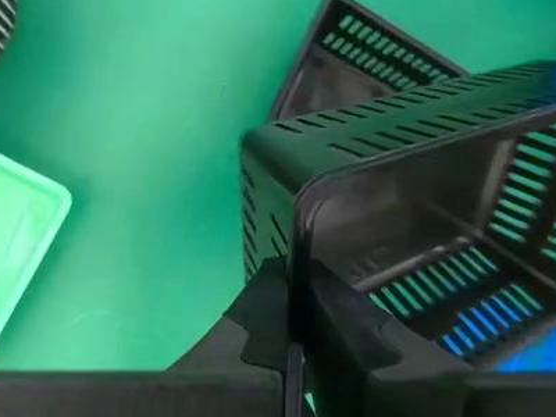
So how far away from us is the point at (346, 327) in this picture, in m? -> about 0.072 metres
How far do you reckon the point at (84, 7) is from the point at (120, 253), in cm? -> about 16.3 centimetres
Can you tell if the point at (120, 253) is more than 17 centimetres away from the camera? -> yes
